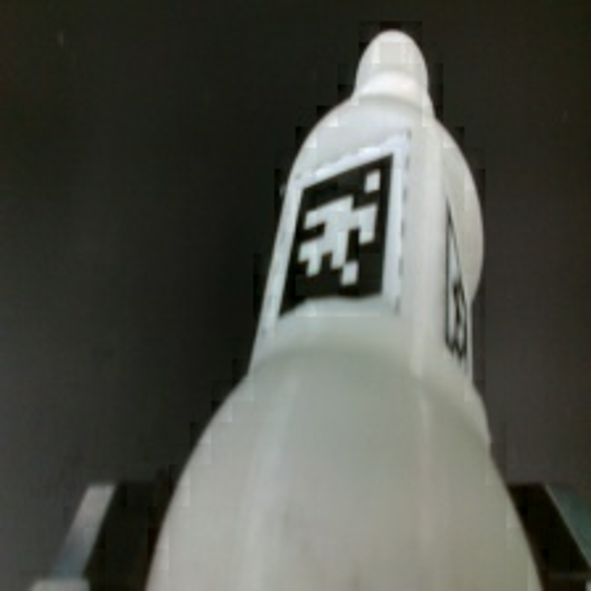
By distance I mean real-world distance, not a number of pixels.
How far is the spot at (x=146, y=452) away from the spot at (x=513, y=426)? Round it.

16 cm

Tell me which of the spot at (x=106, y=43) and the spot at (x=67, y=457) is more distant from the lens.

The spot at (x=106, y=43)

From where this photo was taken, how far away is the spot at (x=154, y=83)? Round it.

20 cm

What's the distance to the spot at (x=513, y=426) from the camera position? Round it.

18 cm

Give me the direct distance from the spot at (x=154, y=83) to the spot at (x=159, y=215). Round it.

4 cm

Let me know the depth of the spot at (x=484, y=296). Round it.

19 cm

